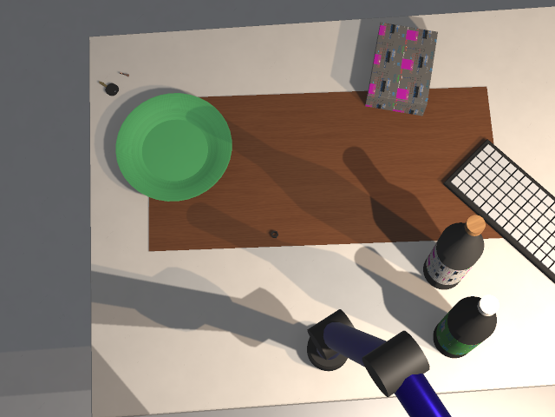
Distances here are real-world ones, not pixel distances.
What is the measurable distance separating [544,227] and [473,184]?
0.514 feet

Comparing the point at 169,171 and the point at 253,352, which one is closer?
the point at 253,352

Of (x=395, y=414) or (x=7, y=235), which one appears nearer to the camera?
(x=395, y=414)

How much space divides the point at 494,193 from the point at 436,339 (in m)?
0.317

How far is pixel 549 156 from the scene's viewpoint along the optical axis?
1765 millimetres

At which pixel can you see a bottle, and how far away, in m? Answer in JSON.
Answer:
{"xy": [454, 253], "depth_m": 1.489}

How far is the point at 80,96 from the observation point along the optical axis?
8.433 feet

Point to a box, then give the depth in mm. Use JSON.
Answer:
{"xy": [401, 69], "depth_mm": 1763}

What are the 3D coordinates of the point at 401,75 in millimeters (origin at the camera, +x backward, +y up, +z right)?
(-1759, 264, 247)

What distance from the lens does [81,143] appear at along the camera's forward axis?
2525 millimetres

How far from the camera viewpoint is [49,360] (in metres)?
2.335

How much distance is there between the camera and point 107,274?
66.66 inches

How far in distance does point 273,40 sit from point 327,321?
25.95 inches

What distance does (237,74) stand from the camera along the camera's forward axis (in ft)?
5.981

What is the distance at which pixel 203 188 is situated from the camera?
172.3 cm

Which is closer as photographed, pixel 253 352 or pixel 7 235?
pixel 253 352

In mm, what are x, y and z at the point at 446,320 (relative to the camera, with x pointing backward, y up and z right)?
(-1526, -192, 290)

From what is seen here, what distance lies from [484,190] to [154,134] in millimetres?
660

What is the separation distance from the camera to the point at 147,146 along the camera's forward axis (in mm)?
1769
